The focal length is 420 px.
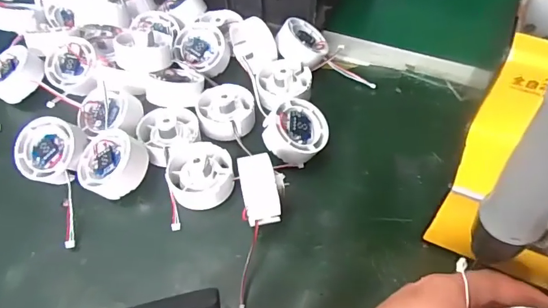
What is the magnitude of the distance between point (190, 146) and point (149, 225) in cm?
7.5

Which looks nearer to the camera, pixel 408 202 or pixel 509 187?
pixel 509 187

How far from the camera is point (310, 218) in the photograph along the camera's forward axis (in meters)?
0.342

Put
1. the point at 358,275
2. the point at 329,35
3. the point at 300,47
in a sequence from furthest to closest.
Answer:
the point at 329,35
the point at 300,47
the point at 358,275

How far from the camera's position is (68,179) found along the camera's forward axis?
0.354m

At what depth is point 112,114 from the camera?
1.242ft

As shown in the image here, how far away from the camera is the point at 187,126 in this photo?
1.303 feet

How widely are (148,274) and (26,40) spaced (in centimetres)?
29.4

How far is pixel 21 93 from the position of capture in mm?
426

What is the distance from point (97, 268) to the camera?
12.85 inches

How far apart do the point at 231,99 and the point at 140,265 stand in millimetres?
165

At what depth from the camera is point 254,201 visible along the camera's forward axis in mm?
319

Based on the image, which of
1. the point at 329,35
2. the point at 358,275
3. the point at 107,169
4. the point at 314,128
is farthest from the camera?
the point at 329,35

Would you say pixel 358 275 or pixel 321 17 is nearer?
pixel 358 275

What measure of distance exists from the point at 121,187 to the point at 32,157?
86 mm

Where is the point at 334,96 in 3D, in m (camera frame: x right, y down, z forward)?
(0.061, -0.059, 0.434)

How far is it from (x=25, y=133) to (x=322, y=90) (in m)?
0.276

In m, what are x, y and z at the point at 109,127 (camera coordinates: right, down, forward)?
(-0.142, -0.023, 0.368)

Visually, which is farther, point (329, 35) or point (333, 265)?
point (329, 35)

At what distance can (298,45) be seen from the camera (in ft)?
1.422

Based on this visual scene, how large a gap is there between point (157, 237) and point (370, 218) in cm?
17.2

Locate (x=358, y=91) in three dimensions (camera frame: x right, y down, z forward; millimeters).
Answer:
(87, -65, 437)

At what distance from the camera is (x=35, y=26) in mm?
478
